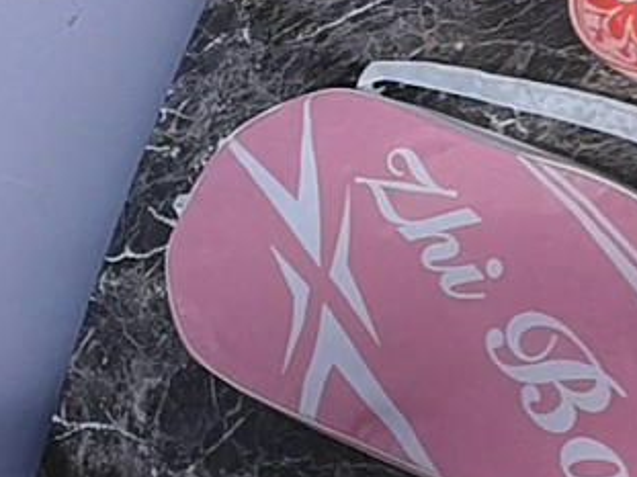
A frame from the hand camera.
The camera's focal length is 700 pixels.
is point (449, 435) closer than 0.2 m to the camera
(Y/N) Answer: N
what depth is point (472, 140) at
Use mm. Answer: It's 389 mm away.
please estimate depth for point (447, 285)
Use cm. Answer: The depth is 38.2 cm.
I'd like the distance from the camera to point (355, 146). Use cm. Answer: It's about 45.5 cm away.
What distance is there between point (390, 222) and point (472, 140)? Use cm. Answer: That's roughly 7.3 cm.
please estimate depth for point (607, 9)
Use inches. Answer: It's about 13.5 in away.
